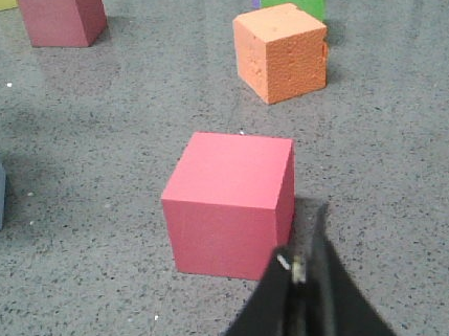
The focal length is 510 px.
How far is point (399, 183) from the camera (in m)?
0.36
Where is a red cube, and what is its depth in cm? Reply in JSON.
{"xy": [228, 196], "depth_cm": 27.0}
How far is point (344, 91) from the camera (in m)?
0.46
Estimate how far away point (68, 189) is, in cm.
36.6
